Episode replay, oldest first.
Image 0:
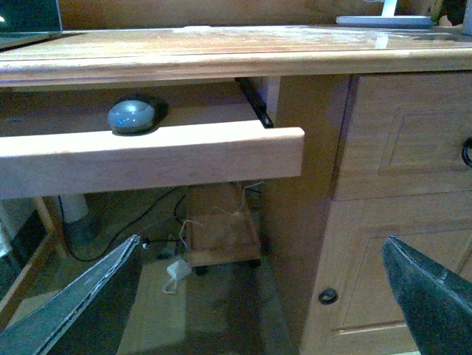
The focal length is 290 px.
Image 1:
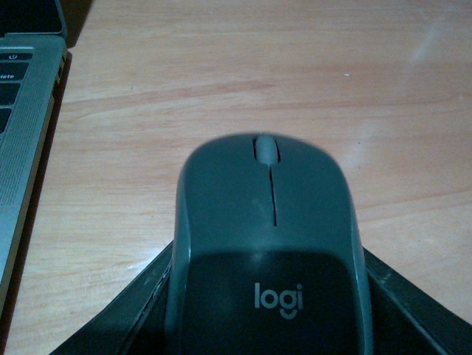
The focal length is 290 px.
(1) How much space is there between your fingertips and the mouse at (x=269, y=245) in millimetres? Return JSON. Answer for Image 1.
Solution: {"answer_mm": 26}
